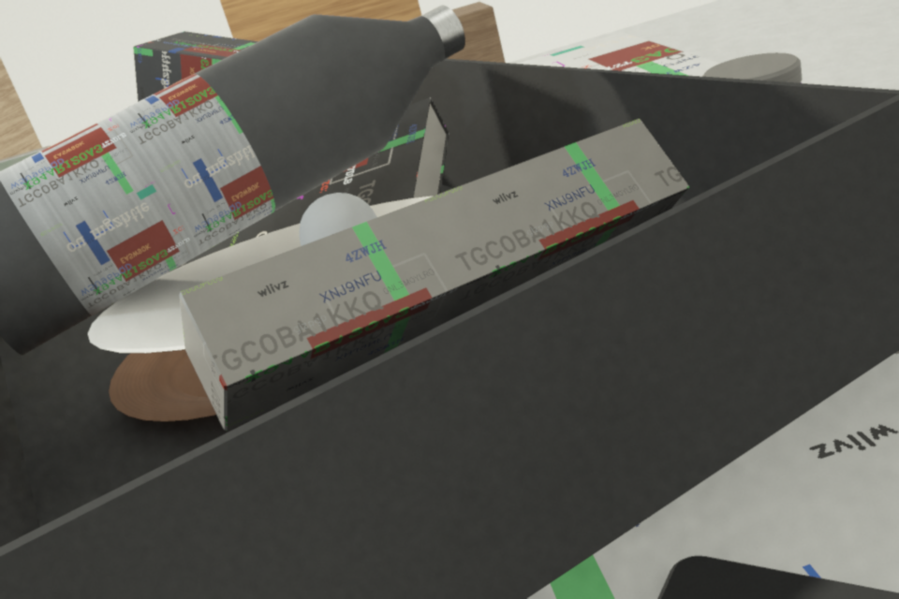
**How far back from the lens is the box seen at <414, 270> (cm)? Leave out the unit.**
31.9

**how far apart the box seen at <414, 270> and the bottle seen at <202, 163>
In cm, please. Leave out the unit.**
19.4

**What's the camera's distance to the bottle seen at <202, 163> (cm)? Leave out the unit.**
46.3

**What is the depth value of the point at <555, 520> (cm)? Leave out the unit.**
33.6

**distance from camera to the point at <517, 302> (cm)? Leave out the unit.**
30.0

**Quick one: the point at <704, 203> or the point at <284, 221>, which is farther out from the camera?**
point at <284, 221>

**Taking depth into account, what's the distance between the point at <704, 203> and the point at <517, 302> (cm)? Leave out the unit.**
8.7

